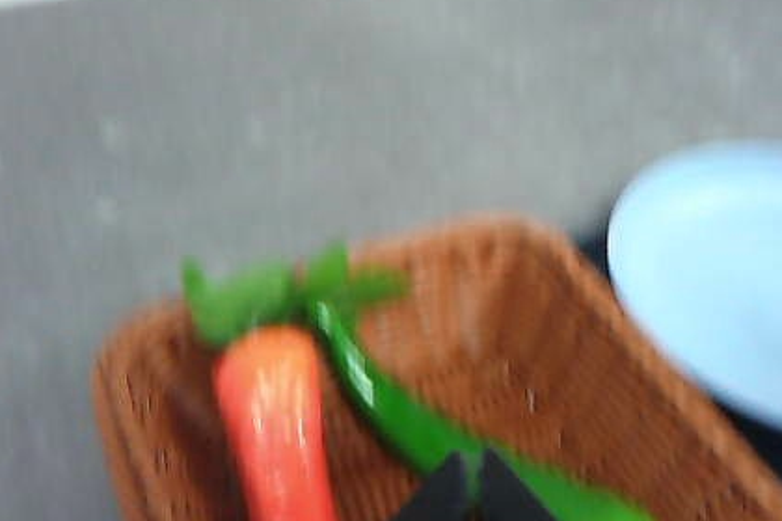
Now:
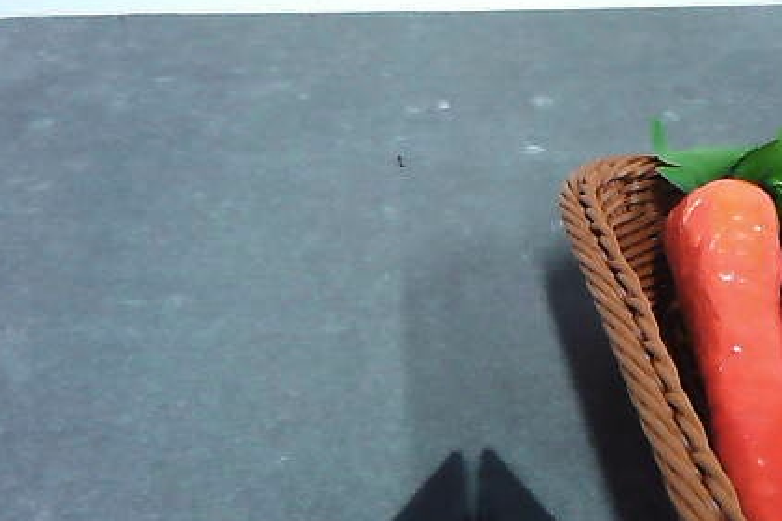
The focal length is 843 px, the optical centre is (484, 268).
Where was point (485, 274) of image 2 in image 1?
[56, 411]
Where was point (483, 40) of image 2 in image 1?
[39, 39]
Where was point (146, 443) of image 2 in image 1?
out of view
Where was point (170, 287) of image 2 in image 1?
out of view
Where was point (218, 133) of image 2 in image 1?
out of view
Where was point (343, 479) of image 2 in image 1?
out of view
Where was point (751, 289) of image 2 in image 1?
[290, 453]
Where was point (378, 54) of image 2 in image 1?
out of view
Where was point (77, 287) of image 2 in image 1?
out of view
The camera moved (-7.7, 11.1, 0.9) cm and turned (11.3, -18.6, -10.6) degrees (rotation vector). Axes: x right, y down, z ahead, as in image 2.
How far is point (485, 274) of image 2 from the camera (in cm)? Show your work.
Same point in image 1: (56, 411)
Lens distortion: small
Corrected for the turn = (56, 411) rotated by (-11.3, 18.6, 10.6) degrees = (317, 512)
Parallax in y = 512 − 274 = 238 px
Pixels from centre = 512 − 268 = 244 px
Depth = (focal length × move down − pixels from centre × move ahead) / parallax = (843 × 11.1 − 244 × 0.9) / 238 = (9357.3 − 219.6) / 238 = 9137.7 / 238 = 38.4 cm
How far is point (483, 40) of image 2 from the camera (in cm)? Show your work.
Same point in image 1: (39, 39)
Lens distortion: small
Corrected for the turn = (39, 39) rotated by (-11.3, 18.6, 10.6) degrees = (383, 181)
Parallax in y = 181 − 40 = 141 px
Pixels from centre = 181 − 268 = -87 px
Depth = (focal length × move down − pixels from centre × move ahead) / parallax = (843 × 11.1 − (-87) × 0.9) / 141 = (9357.3 − (-78.3)) / 141 = 9435.6 / 141 = 66.9 cm
